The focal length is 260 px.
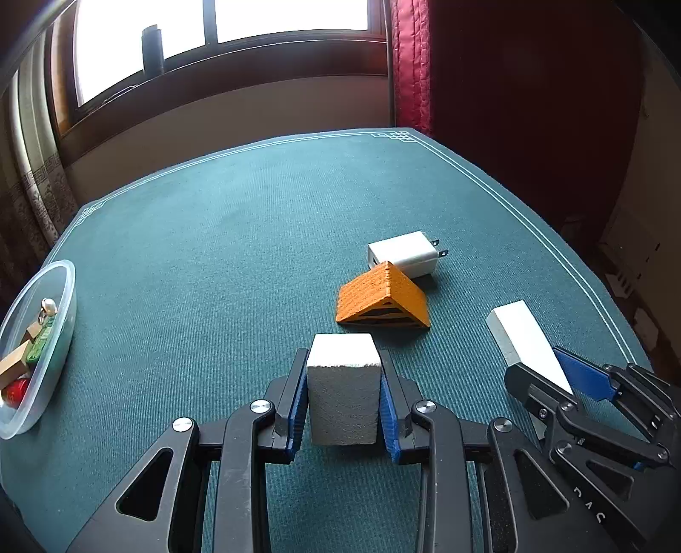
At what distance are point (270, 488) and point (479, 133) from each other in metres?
0.659

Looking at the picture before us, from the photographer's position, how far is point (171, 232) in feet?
0.787

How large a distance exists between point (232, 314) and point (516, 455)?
17.2cm

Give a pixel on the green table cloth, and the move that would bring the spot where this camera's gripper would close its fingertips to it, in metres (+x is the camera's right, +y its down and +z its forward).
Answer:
(212, 255), offset (-0.112, -0.064, 0.079)

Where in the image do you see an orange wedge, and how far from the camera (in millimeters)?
(378, 297), 142 millimeters

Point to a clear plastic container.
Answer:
[64, 323]

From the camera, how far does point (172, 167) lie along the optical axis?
38.9 cm

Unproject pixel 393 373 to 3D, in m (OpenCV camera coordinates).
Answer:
(0.021, 0.034, 0.098)

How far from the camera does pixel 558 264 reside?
0.636 ft

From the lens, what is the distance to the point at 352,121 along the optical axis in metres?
0.626

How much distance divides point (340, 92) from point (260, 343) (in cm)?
69.4

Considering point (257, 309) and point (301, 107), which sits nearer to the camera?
point (257, 309)

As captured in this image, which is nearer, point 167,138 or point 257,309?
point 257,309

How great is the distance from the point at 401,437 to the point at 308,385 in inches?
1.72

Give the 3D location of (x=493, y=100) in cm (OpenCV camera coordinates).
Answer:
(33.7, -41.3, 39.0)

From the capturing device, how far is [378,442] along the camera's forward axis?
112 millimetres

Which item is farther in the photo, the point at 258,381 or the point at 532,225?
the point at 532,225

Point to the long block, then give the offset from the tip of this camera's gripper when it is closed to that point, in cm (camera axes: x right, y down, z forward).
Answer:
(521, 335), offset (11.2, -0.5, 0.1)

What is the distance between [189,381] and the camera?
5.22 inches

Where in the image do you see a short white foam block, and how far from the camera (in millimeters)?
(344, 395), 98 millimeters

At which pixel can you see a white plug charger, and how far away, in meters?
[404,252], 0.171 meters

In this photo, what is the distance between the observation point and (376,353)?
0.105 meters

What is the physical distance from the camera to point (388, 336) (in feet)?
0.506
